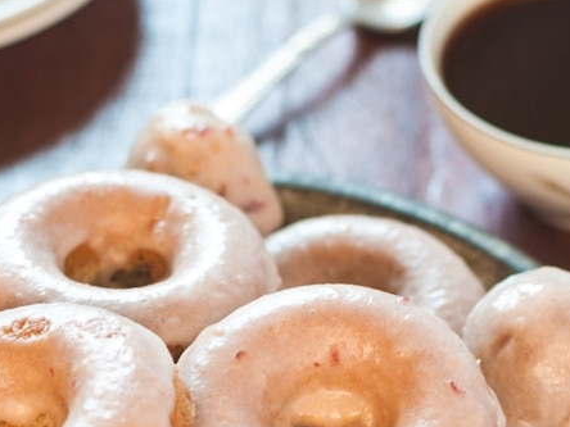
Question: Tell me the distance from the camera to the metal spoon.
Answer: Seen from the camera, the metal spoon lies at a depth of 658 mm.

Question: Depth-wise, which is further back, the glazed doughnut at 370,423 or the spoon handle?
Answer: Checking the glazed doughnut at 370,423 against the spoon handle, the farther from the camera turns out to be the spoon handle.

Question: camera to pixel 21,390 longer than camera to pixel 252,7? Write 1 for yes and 0 for no.
Answer: 0

Question: How far from the camera would you say pixel 104,30 is?
Answer: The scene depth at pixel 104,30 is 658 mm.

Question: Let me know the depth of pixel 3,1.
Answer: From the look of it, pixel 3,1 is 617 mm from the camera.

Question: Work out how far the spoon handle at 275,68 is from the metal spoon at 370,0.
Answer: Going straight from the spoon handle at 275,68 to the metal spoon at 370,0 covers 58 mm.

